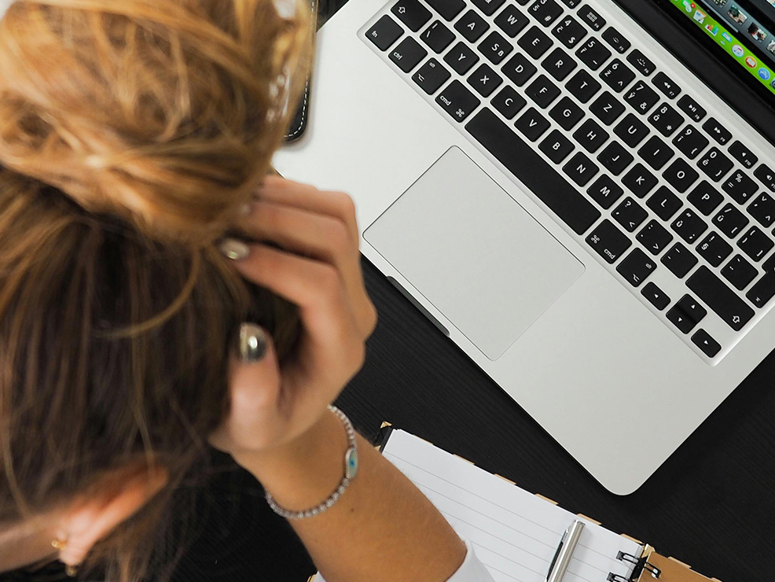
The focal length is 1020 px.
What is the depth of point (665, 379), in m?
0.591
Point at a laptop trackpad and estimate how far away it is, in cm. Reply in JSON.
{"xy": [474, 253], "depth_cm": 60.6}
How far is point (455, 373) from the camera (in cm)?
60.2
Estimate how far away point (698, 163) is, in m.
0.612
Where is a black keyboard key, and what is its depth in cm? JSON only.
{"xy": [534, 171], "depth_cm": 61.2}
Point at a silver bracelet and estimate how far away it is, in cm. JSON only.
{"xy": [339, 488], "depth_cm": 50.4}
